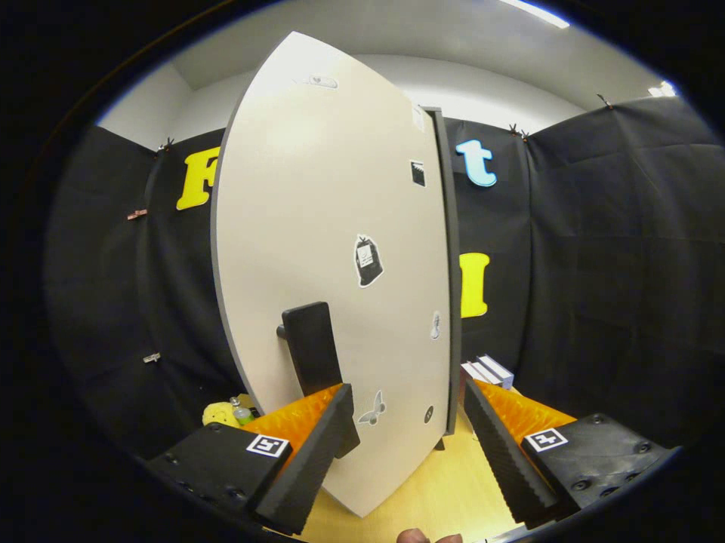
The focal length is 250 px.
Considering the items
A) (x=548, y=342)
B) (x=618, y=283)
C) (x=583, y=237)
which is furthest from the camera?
(x=548, y=342)

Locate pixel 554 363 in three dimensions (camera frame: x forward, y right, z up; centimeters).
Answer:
(67.2, 71.8, -40.6)

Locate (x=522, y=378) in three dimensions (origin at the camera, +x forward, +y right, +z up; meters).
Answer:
(0.800, 0.668, -0.535)

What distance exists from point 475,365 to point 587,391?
0.55m

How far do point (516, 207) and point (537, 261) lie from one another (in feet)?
0.86

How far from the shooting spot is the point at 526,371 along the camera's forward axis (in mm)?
790

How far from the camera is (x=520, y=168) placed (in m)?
0.80

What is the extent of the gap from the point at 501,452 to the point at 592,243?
875mm

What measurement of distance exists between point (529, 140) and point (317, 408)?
4.083ft

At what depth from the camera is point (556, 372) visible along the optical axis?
0.65 metres

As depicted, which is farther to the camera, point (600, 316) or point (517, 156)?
point (517, 156)

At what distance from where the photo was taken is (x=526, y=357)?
0.80 m

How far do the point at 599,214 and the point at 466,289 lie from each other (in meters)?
0.59

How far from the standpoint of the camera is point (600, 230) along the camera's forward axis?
0.51 metres

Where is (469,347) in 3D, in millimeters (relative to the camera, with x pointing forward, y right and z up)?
(837, 399, -334)

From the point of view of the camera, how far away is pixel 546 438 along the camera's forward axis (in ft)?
0.16

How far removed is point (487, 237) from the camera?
0.81 m

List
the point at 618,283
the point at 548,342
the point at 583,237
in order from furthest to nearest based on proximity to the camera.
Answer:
the point at 548,342
the point at 583,237
the point at 618,283

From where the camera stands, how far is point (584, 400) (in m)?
0.49

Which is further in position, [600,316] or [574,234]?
[574,234]

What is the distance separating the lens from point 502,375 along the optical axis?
1.426ft

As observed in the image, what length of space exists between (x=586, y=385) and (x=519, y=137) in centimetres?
121.9

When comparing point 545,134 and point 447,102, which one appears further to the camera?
point 447,102
